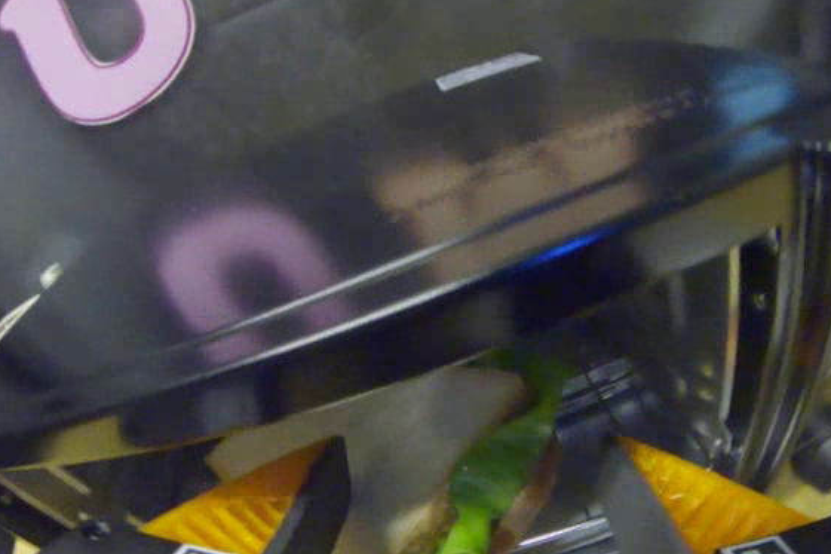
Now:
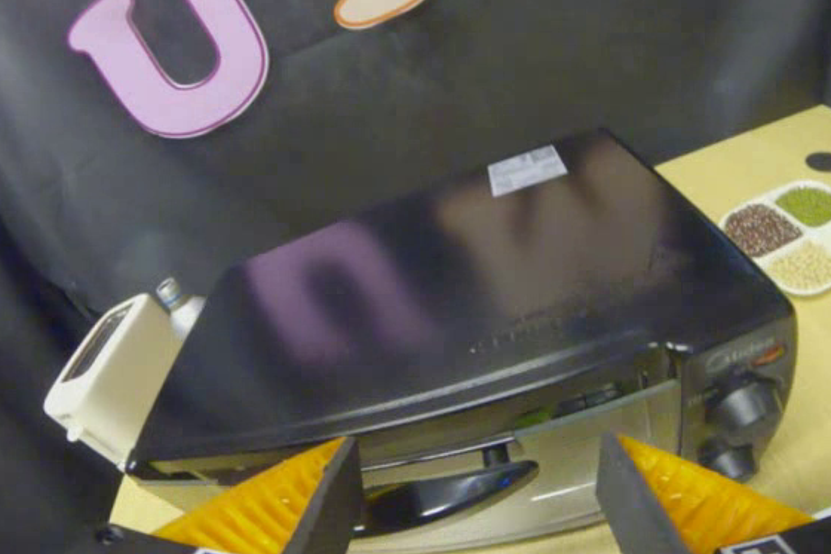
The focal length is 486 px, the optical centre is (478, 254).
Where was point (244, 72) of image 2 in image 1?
[168, 44]
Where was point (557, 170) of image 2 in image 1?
[524, 60]
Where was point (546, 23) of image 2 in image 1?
out of view
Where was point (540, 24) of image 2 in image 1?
out of view
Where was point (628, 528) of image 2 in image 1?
on the gripper
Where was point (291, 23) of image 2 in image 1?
out of view
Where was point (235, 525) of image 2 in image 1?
on the gripper
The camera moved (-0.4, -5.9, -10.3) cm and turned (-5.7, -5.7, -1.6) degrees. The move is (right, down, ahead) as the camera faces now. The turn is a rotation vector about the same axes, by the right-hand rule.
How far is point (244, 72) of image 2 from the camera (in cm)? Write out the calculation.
Same point in image 1: (168, 44)
Lens distortion: too large to triangulate
Estimated depth ≈ 52.8 cm
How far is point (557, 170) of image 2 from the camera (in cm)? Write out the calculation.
Same point in image 1: (524, 60)
Lens distortion: too large to triangulate
Estimated depth ≈ 29.7 cm
